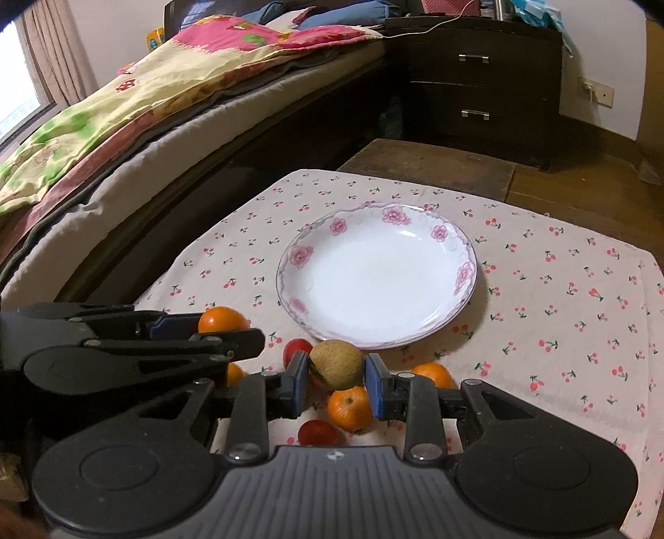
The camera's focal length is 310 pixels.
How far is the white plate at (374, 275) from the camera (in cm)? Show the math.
True size ≈ 17.9 cm
Opposite edges: (277, 276), (476, 276)
Apparent size = 476 - 277 = 199 px
Depth = focal length · true size / apparent size = 310 · 17.9 / 199 = 27.9 cm
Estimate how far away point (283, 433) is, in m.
0.220
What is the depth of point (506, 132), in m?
0.797
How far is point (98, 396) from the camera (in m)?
0.072
